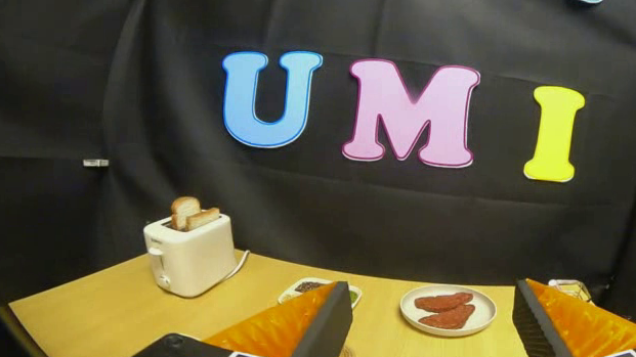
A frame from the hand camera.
<question>How much distance separates the camera from the spot at pixel column 361, row 252 in millimeters?</question>
<answer>Around 917 mm.</answer>
<question>Give me the range from the camera to the spot at pixel column 312, row 132. Answer in millimeters.</question>
<answer>Around 915 mm.</answer>
<question>Let me check the distance from the spot at pixel column 613, row 219 to the spot at pixel column 634, row 35. Answer in millimeters.</question>
<answer>Around 695 mm.</answer>
